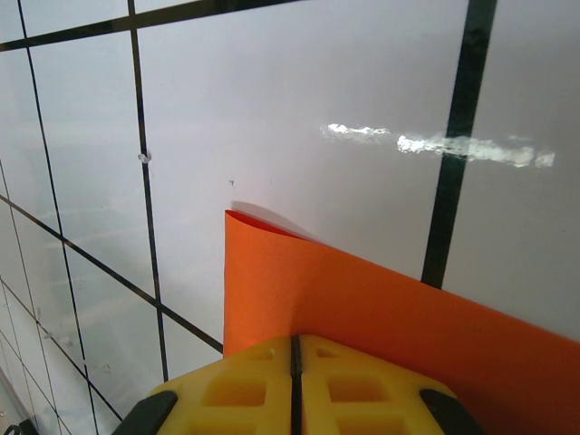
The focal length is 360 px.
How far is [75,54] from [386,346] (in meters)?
0.152

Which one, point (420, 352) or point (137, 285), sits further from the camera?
point (137, 285)

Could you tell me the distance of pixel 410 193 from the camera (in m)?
0.065

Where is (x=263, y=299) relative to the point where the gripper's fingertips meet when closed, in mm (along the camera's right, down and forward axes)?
(-9, -14, 3)

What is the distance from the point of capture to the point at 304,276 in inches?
3.37

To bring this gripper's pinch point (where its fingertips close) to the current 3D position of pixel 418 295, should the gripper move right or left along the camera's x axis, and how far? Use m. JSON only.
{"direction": "right", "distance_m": 0.023}

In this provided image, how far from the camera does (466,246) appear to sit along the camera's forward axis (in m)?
0.061

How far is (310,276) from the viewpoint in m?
0.085

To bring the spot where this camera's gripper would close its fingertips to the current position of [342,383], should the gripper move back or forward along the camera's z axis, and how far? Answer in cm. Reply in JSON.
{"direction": "back", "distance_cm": 2.3}

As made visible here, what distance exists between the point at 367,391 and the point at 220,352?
0.063m

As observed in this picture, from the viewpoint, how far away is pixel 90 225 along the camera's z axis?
0.169 metres

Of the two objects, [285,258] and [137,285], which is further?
[137,285]

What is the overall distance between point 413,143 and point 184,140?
0.225 feet

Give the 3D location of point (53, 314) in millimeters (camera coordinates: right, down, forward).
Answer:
(-167, 66, 251)

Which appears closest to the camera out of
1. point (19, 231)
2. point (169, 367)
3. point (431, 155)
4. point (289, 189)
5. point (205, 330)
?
point (431, 155)

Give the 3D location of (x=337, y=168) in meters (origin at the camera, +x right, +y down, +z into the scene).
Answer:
(0.010, -0.011, 0.074)

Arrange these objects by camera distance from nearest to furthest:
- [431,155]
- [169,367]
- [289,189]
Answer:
1. [431,155]
2. [289,189]
3. [169,367]

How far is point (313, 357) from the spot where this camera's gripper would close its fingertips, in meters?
0.019

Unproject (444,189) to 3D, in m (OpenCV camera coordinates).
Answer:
(0.026, -0.005, 0.061)

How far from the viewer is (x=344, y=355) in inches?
3.01

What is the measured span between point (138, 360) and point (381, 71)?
0.542 feet

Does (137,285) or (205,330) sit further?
(137,285)

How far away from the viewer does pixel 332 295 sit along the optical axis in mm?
82

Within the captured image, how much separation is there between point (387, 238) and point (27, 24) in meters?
0.190

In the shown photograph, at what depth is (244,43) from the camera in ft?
0.270

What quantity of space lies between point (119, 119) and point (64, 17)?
50 mm

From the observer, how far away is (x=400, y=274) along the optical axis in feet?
0.229
